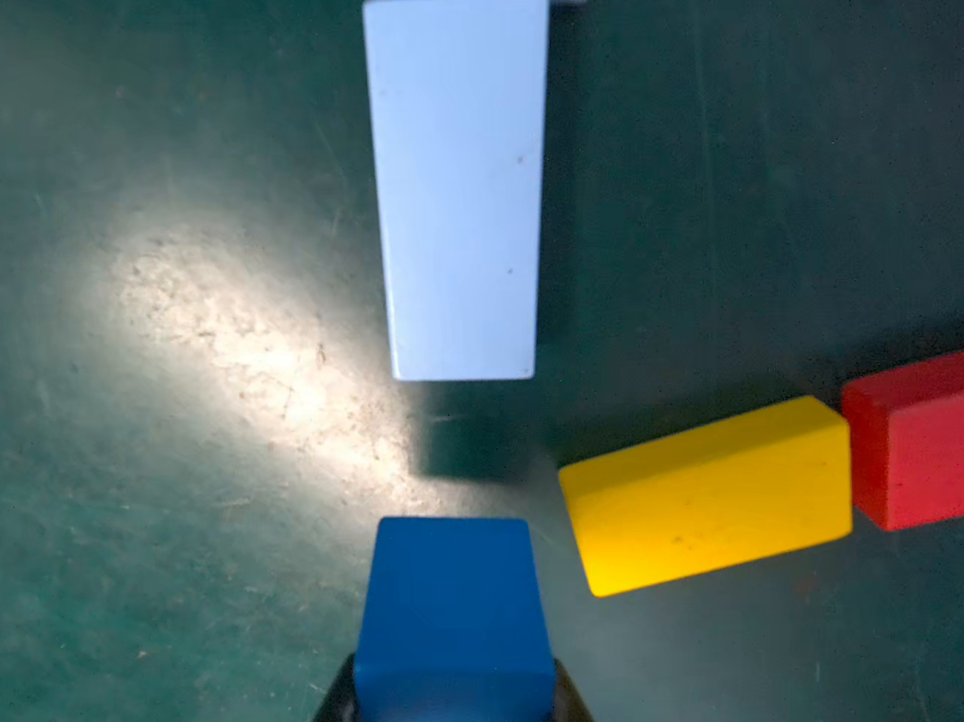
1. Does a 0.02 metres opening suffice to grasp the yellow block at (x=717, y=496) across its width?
no
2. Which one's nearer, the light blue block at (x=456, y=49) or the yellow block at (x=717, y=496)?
the light blue block
